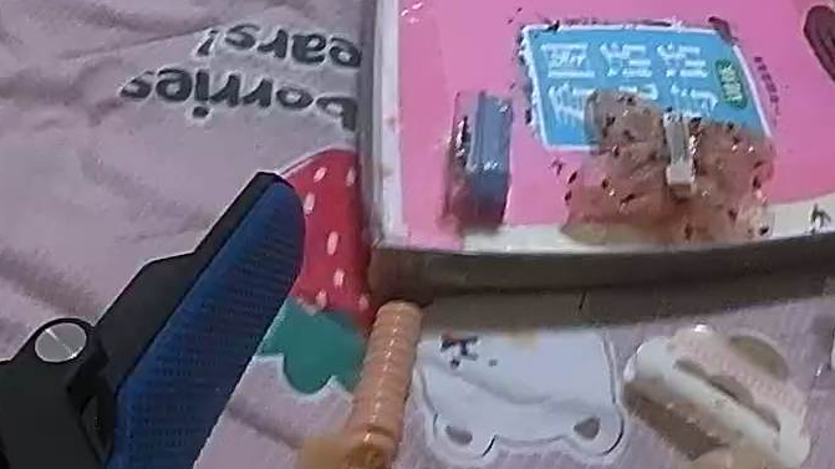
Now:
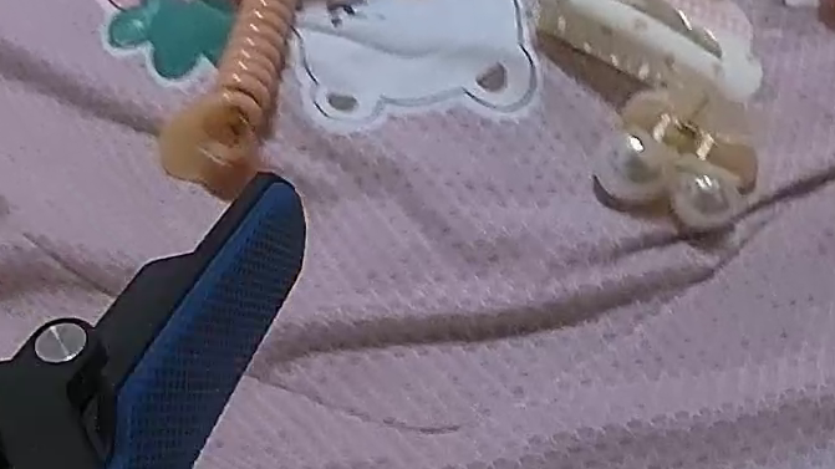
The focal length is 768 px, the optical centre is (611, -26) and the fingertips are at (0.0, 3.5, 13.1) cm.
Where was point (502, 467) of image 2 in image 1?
out of view
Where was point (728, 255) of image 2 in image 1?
out of view
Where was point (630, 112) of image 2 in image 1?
[700, 467]
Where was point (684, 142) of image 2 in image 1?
out of view
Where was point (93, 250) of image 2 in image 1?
out of view
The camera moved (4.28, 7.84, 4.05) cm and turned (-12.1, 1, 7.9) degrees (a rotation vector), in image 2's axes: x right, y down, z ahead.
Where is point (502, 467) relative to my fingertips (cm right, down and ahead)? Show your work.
Same point in image 1: out of view, so can't triangulate
Depth by eye ≈ 14.9 cm
Right of the camera ≈ -2.5 cm
Down from the camera ≈ 11.4 cm
From the fingertips = (right, down, depth) − fingertips = (-2.5, 11.4, 14.9) − (0.0, 3.5, 13.1) = (-2.5, 7.9, 1.8) cm
Would the fingertips close on that exact spot? no
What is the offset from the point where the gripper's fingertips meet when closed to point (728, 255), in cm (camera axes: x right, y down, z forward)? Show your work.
Same point in image 1: out of view, so can't triangulate
Depth by eye ≈ 20.4 cm
Right of the camera ≈ 3.3 cm
Down from the camera ≈ 7.9 cm
From the fingertips = (right, down, depth) − fingertips = (3.3, 7.9, 20.4) − (0.0, 3.5, 13.1) = (3.3, 4.4, 7.3) cm
Would the fingertips close on that exact spot? no
